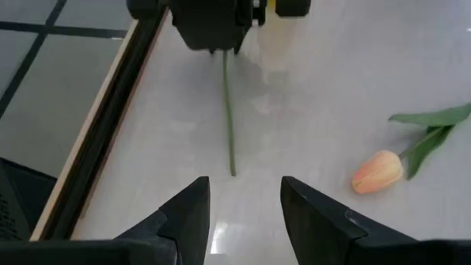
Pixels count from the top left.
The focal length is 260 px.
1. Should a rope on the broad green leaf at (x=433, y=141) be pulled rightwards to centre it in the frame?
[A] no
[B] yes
A
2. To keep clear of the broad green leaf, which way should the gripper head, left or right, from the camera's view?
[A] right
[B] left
B
